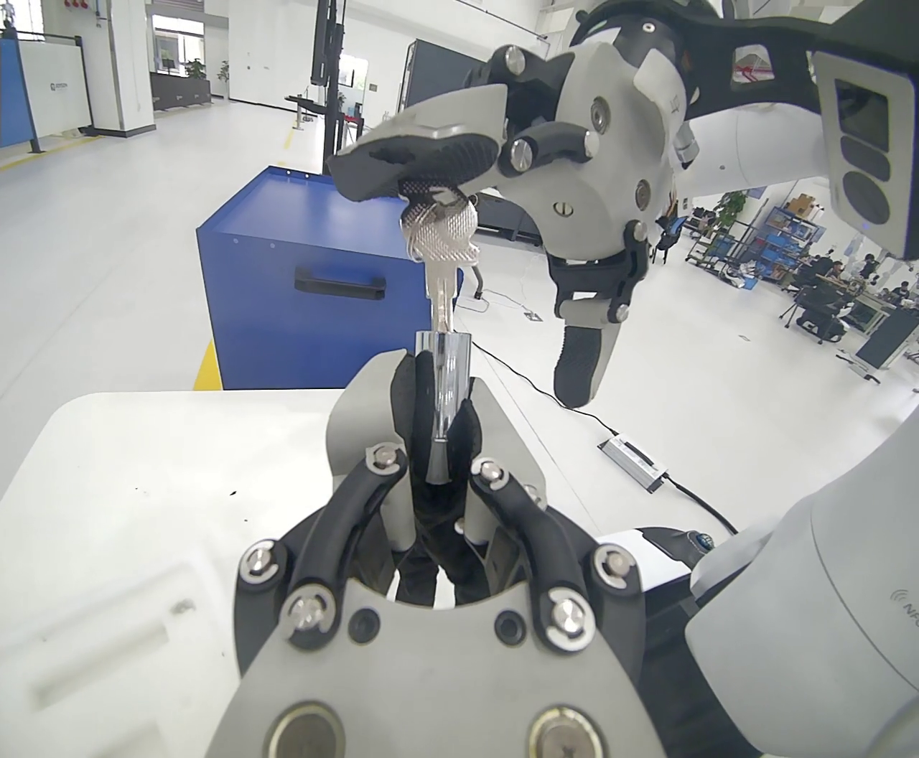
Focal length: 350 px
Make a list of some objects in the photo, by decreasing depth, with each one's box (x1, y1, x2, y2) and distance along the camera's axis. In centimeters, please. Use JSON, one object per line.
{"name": "green potted plant", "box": [714, 191, 747, 233], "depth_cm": 545.7}
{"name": "green potted plant", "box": [185, 59, 206, 80], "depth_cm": 538.8}
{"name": "blue storage shelf", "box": [750, 207, 823, 277], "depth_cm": 502.4}
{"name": "silver power adapter", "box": [598, 434, 666, 493], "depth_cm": 144.6}
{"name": "blue metal cabinet", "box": [197, 167, 431, 389], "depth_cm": 52.2}

